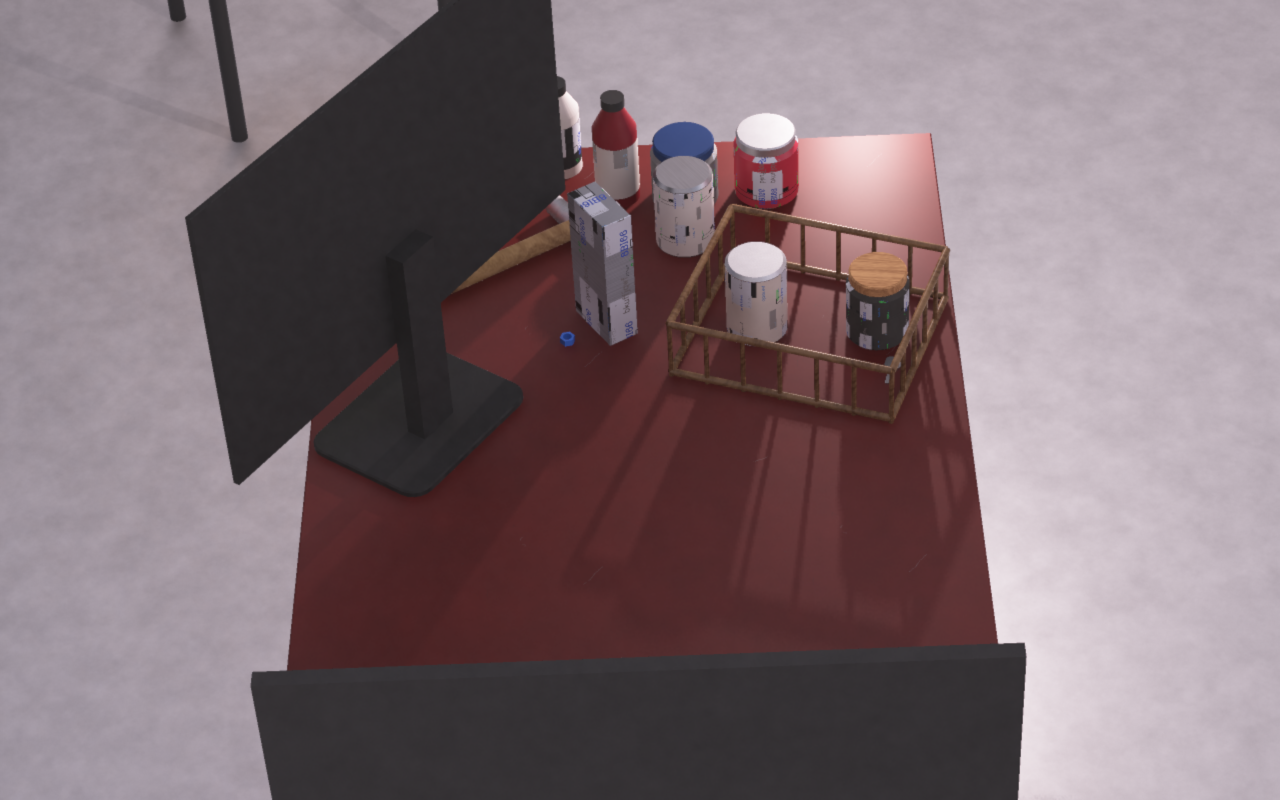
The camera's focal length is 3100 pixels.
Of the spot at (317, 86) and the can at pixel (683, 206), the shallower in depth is the can at pixel (683, 206).
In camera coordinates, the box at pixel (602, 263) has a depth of 12.1 ft.
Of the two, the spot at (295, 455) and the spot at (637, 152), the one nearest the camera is the spot at (637, 152).
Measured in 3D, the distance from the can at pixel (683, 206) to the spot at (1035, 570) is 2.9 ft.
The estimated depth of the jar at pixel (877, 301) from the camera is 12.1 ft.
